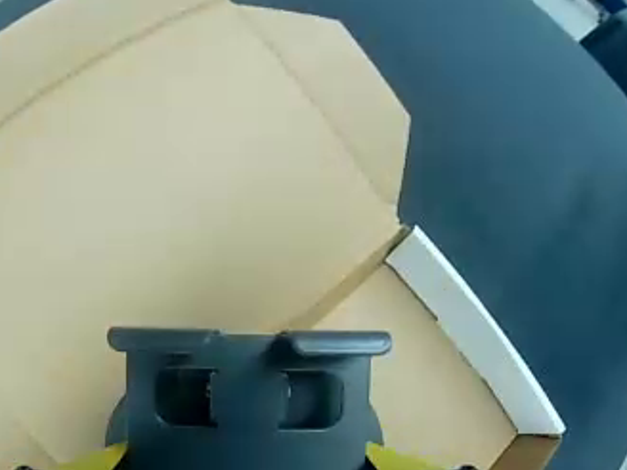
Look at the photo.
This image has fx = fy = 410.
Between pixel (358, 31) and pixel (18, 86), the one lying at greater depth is pixel (358, 31).
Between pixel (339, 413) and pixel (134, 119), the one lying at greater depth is pixel (134, 119).
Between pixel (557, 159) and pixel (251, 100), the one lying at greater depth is pixel (557, 159).
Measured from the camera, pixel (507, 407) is 20.8 cm away.
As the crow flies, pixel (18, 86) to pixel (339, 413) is 16.8 cm.
